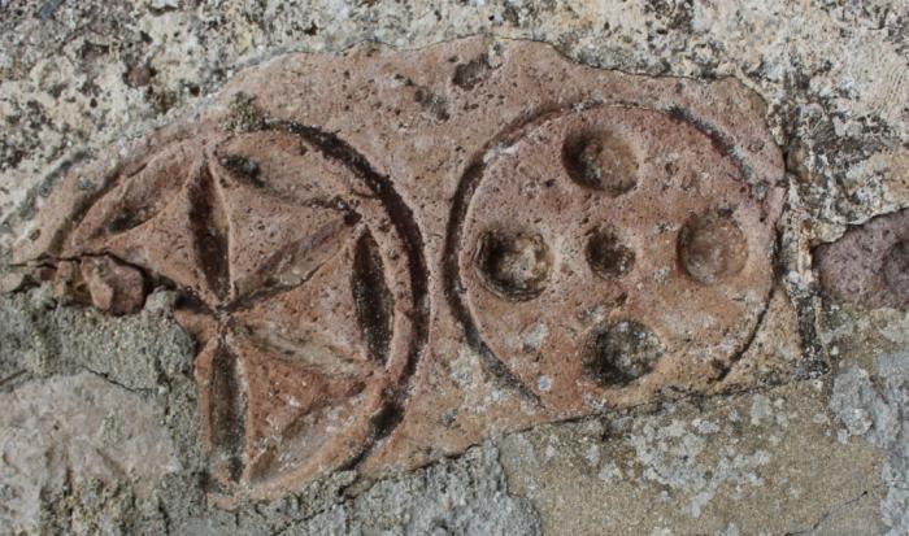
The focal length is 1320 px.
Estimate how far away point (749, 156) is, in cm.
91.9
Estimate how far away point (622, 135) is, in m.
0.910
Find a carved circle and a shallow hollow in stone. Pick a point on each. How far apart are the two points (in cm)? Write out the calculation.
Carved circle: pixel (275, 293), depth ≈ 90.4 cm
Shallow hollow in stone: pixel (600, 161), depth ≈ 92.0 cm
Offset in the image plane ≈ 24.1 cm
Depth offset = 92.0 - 90.4 = 1.6 cm
Straight-line distance = sqrt(offset in the image plane^2 + depth offset^2) = sqrt(24.1^2 + 1.6^2) = 24.2 cm
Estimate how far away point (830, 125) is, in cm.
92.2
